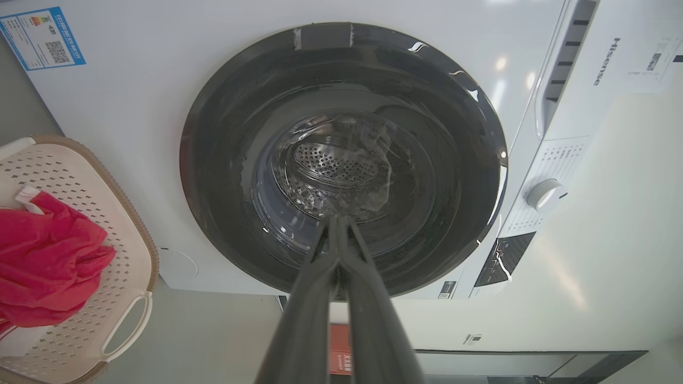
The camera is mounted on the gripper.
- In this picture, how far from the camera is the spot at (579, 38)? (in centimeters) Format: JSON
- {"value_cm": 28.7}
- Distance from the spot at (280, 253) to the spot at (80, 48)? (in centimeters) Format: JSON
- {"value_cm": 42.4}
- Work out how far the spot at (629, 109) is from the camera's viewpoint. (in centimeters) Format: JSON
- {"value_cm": 35.5}
